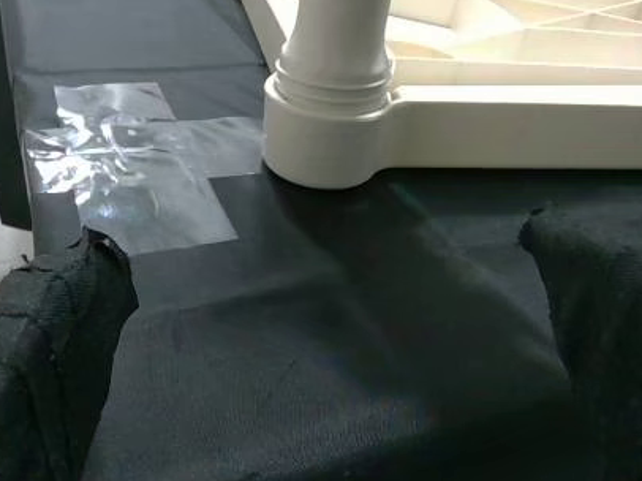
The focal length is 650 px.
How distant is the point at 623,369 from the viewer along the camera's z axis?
0.262ft

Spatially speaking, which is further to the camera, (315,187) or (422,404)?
(315,187)

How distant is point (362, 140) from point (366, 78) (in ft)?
0.077

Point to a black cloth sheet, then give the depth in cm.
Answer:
[296,336], 18.9 cm

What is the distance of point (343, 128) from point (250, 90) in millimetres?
99

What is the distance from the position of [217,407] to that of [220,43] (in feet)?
0.869

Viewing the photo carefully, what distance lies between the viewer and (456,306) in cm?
21.0

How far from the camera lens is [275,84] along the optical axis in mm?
248

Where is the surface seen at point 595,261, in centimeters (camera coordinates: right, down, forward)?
(3.6, 0.3, 8.7)

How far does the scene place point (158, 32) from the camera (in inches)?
14.81

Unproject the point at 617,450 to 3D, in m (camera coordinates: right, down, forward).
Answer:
(0.035, 0.025, 0.081)

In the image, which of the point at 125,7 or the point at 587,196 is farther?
the point at 125,7

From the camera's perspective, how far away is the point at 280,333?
189 mm

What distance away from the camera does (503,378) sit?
18.7 centimetres

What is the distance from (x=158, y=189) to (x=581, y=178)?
18.7 cm

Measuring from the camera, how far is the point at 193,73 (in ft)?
1.092

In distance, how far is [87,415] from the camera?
0.275 feet

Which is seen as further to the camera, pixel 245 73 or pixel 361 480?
pixel 245 73
